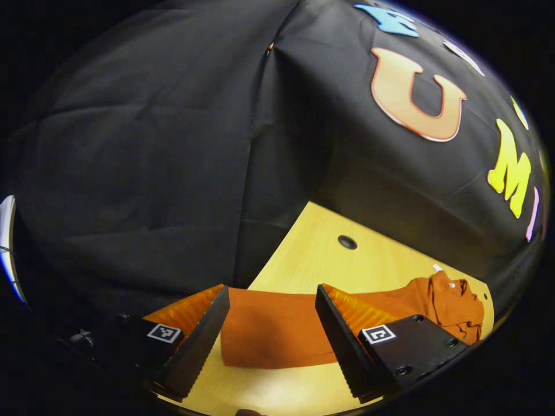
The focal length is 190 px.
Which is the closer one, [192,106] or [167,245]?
[192,106]

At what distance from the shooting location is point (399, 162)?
398 mm

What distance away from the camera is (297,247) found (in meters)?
0.356

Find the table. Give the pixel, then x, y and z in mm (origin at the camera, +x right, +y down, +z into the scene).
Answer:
(313,254), at (70, 103, 350)

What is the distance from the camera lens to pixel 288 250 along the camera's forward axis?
13.42 inches

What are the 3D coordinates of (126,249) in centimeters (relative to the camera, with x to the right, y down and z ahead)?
(-41.9, 12.6, 37.8)

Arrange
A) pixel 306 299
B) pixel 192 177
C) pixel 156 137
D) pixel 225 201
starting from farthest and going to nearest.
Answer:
pixel 225 201 > pixel 192 177 > pixel 156 137 > pixel 306 299

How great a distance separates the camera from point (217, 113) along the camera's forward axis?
14.52 inches

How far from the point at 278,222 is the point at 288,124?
1.206 ft

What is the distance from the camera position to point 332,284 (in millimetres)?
288

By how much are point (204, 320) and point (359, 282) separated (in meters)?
0.317

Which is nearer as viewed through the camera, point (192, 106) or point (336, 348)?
point (336, 348)

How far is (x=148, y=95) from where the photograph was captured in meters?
0.253

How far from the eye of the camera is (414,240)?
47.3 cm

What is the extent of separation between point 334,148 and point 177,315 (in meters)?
0.495

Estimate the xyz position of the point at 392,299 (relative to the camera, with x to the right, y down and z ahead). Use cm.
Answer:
(21.3, 19.0, 25.6)

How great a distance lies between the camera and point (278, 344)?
164 millimetres

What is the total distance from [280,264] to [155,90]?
478 millimetres
